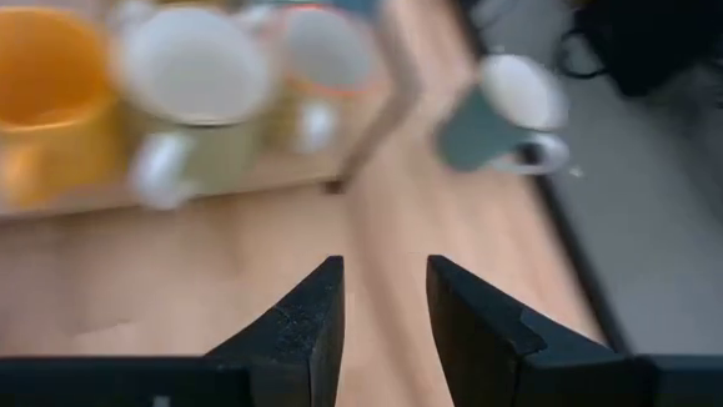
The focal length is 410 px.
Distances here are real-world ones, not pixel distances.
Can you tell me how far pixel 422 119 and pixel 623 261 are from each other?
1673 millimetres

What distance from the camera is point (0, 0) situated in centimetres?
37.6

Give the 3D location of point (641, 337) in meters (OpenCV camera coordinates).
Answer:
(1.115, 0.535, 1.634)

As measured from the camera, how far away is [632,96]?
7.403ft

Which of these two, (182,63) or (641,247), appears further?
(641,247)

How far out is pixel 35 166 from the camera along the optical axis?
8.86 inches

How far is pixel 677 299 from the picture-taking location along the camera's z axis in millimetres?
1800

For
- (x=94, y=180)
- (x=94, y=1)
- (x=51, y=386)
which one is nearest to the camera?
(x=51, y=386)

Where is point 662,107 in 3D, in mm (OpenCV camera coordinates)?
(1751, -557, 2382)

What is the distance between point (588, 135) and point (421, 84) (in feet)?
5.98

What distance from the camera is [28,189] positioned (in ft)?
0.74

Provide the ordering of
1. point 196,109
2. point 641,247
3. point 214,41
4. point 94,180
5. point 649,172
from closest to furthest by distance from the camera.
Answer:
point 196,109 < point 214,41 < point 94,180 < point 641,247 < point 649,172

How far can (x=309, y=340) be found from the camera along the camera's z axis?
0.06 meters

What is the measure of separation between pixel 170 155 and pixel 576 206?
1884 millimetres

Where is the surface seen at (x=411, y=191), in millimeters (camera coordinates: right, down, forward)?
(57, -14, 471)

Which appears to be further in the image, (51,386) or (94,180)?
(94,180)

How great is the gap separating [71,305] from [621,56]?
8.565 ft

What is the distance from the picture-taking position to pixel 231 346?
0.204 feet

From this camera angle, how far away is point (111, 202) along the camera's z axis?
30.9 cm

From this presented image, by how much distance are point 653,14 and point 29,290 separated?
8.493ft

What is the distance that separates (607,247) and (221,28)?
1914 millimetres

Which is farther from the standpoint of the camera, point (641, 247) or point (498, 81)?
point (641, 247)

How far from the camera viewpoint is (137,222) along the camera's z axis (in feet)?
1.14
